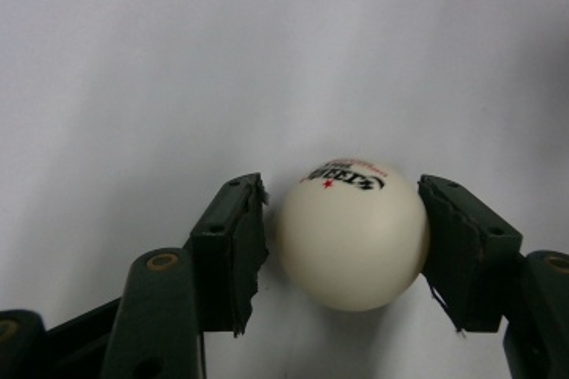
- Does a 5cm opening suffice to grasp the ping-pong ball across its width?
- Yes
